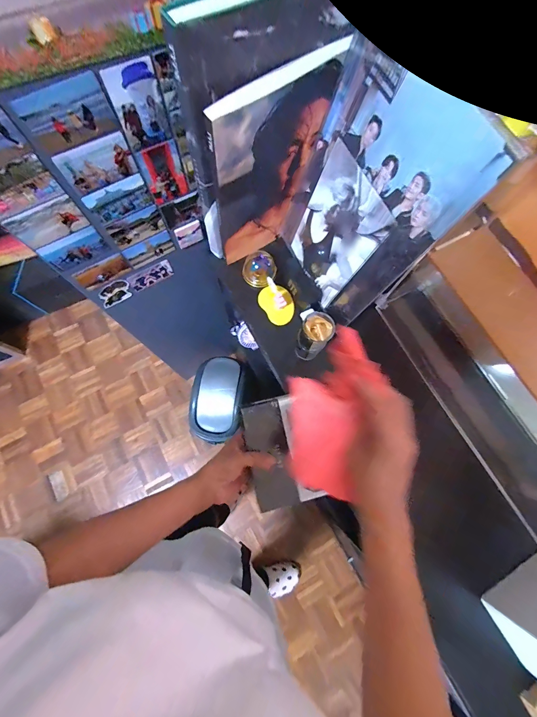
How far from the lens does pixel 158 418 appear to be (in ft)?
4.175

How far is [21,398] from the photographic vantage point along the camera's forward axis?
131.4 centimetres

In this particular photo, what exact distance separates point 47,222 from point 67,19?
218 millimetres

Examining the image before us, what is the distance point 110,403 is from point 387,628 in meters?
1.303

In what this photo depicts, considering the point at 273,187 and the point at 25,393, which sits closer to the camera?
the point at 273,187

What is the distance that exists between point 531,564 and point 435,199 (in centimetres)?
62.0

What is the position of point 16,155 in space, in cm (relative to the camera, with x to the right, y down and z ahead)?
(-27.5, -22.1, 31.7)

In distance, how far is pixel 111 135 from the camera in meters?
0.346

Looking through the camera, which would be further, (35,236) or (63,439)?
(63,439)

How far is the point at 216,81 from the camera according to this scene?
0.307 meters

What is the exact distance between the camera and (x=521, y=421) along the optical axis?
0.541m

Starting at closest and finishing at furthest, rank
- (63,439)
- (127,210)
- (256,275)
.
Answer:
(127,210), (256,275), (63,439)

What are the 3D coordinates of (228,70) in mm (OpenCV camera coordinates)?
(-42, -303, 305)

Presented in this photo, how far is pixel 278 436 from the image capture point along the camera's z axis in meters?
0.449

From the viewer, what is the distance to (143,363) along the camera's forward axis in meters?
1.335

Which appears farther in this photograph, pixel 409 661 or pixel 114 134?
pixel 114 134

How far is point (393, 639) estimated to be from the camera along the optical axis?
280mm

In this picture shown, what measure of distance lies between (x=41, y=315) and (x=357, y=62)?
62.50 inches

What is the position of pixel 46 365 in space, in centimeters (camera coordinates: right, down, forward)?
(-101.7, 3.4, 132.7)

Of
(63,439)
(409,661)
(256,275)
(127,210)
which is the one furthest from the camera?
(63,439)

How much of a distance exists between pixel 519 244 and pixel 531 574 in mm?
542

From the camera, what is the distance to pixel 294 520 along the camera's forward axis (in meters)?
1.197

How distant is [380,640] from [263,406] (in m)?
0.291
